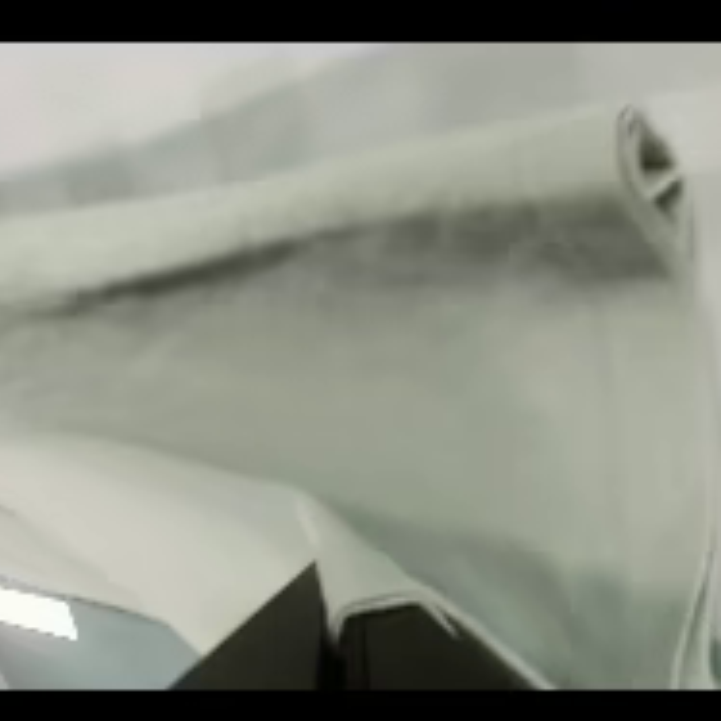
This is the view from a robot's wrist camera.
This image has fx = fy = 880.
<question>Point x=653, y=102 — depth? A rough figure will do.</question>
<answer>8 inches.</answer>
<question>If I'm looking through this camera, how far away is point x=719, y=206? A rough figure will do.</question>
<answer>8 inches.</answer>
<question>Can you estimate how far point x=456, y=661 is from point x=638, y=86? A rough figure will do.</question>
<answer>5 inches.</answer>
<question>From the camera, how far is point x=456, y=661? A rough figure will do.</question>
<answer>5 inches.</answer>
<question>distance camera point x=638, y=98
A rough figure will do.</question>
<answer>8 inches.</answer>
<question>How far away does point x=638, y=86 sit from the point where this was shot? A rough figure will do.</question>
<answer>8 inches.</answer>
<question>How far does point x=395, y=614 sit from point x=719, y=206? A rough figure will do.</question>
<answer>5 inches.</answer>
